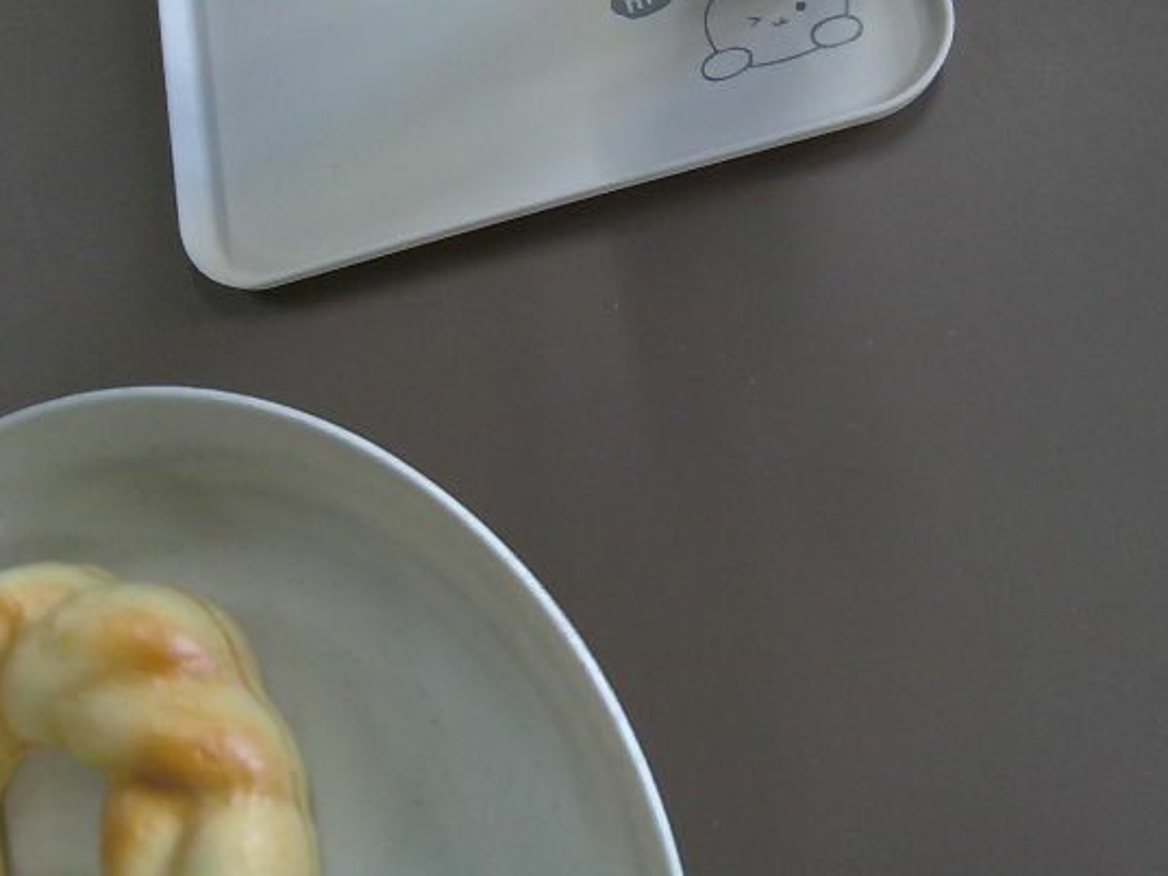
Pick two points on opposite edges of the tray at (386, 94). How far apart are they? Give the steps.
Physical size ~ 29.4 cm
Edges: (168, 113), (892, 113)
Size in pixels = 892 - 168 = 724 px
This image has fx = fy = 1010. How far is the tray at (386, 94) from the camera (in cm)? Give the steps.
Depth = focal length * physical size / size in pixels = 1010 * 29.4 / 724 = 41.0 cm
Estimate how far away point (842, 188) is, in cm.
36.0
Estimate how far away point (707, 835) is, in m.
0.335
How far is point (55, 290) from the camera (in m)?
0.436
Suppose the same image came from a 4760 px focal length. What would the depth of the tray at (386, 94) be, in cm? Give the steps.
Depth = focal length * physical size / size in pixels = 4760 * 29.4 / 724 = 193.3 cm
